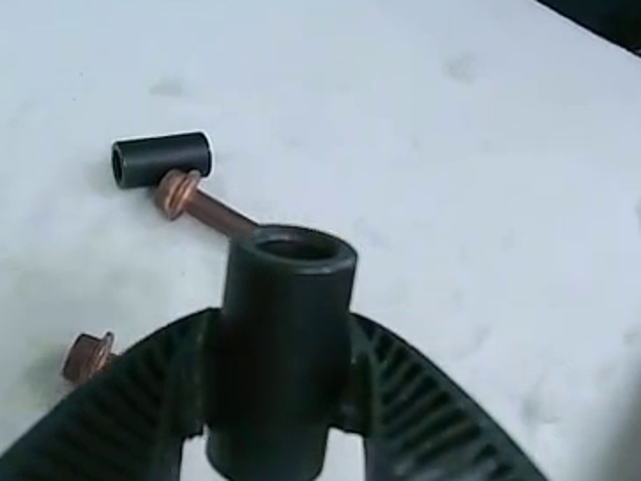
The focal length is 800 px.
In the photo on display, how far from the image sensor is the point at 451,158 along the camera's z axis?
0.353 meters

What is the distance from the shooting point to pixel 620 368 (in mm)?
296

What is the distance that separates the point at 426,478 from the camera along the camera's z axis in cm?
9.6

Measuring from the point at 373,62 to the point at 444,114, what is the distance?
4.5 cm

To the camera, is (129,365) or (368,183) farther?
(368,183)

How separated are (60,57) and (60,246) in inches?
4.25

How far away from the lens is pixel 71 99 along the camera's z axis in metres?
0.329

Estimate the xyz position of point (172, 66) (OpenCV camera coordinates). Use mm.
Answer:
(-67, -78, 355)

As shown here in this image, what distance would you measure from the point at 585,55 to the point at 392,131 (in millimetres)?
139

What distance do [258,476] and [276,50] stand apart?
0.918 feet

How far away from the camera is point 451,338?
288 millimetres

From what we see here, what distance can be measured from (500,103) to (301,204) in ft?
0.421

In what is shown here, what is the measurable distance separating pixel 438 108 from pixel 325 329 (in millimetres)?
268

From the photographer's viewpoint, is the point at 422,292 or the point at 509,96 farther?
the point at 509,96

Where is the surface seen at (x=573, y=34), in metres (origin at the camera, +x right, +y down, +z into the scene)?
(0.139, -0.113, 0.441)

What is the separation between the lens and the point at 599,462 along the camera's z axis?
269 mm

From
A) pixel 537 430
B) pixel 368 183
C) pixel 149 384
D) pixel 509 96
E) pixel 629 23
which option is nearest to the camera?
pixel 149 384

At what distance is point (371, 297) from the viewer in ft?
0.957

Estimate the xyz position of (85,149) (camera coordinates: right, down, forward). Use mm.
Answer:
(-92, -36, 312)

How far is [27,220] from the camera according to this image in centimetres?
28.3

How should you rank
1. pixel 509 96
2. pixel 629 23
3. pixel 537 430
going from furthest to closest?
pixel 629 23
pixel 509 96
pixel 537 430

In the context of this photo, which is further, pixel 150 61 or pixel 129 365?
pixel 150 61

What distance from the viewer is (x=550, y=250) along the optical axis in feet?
1.076
